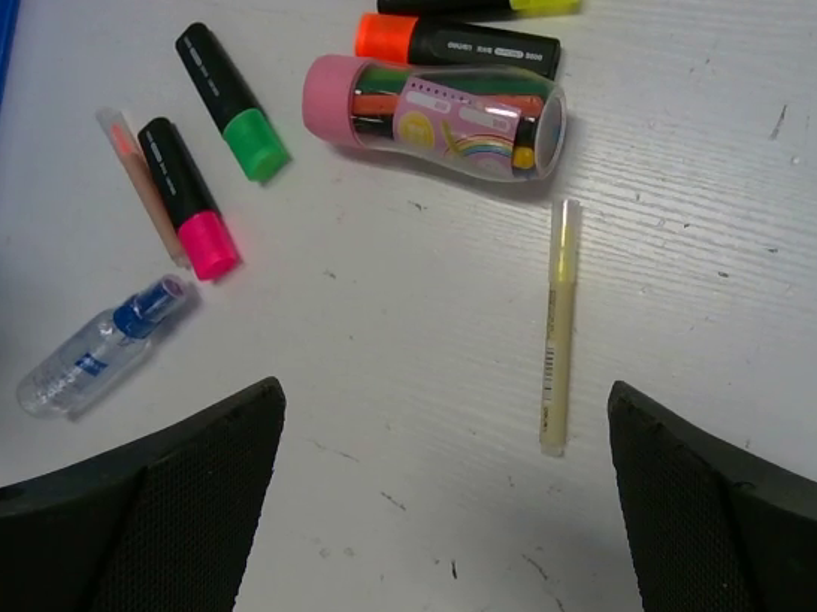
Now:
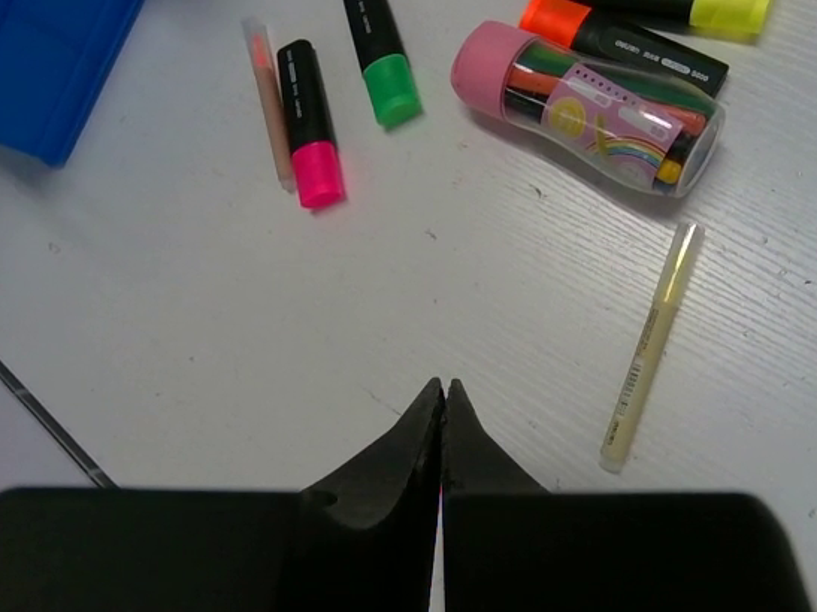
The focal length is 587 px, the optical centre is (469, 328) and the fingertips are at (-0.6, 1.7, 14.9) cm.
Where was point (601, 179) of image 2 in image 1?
[470, 178]
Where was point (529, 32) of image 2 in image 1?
[362, 56]
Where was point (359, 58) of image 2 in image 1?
[215, 122]
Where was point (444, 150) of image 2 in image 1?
[320, 188]
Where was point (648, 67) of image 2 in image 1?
[482, 62]
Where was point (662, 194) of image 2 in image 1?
[526, 180]
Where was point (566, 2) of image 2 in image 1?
[393, 17]
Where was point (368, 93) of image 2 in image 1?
[232, 153]
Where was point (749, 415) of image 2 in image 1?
[667, 367]
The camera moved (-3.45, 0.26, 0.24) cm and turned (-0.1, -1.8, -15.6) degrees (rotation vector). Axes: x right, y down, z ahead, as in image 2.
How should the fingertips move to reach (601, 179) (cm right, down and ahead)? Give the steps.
Match in image 1: (470, 178)
Lens distortion: small
Corrected for the turn = (470, 178) rotated by (0.1, 1.8, 15.6) degrees = (529, 185)
Shift in x = 529 - 601 = -72 px
Pixels from centre = 529 - 469 = 60 px
Depth = (focal length · move right - pixels from centre · move ahead) / shift = (587 · (-3.45) - 60 · 0.24) / (-72) = (-2025.15 - 14.4) / (-72) = -2039.55 / (-72) = 28.3 cm
Right of the camera = (x - centre x) · depth / focal length = (601 - 469) · 28.3 / 587 = 6.4 cm
Down from the camera = (y - centre y) · depth / focal length = (179 - 328) · 28.3 / 587 = -7.2 cm
Offset = (right, down, depth) - fingertips = (6.4, -7.2, 28.3) - (-0.6, 1.7, 14.9) = (7.0, -8.9, 13.4) cm
Between the fingers? no
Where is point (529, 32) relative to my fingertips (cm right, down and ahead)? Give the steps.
Match in image 1: (362, 56)
Lens distortion: small
Corrected for the turn = (362, 56) rotated by (0.1, 1.8, 15.6) degrees = (457, 39)
Shift in x = 457 - 529 = -72 px
Pixels from centre = 457 - 469 = -12 px
Depth = (focal length · move right - pixels from centre · move ahead) / shift = (587 · (-3.45) - (-12) · 0.24) / (-72) = (-2025.15 - (-2.88)) / (-72) = -2022.27 / (-72) = 28.1 cm
Right of the camera ≈ 2.9 cm
Down from the camera ≈ -14.3 cm
Offset = (right, down, depth) - fingertips = (2.9, -14.3, 28.1) - (-0.6, 1.7, 14.9) = (3.5, -16.0, 13.2) cm
Between the fingers? no
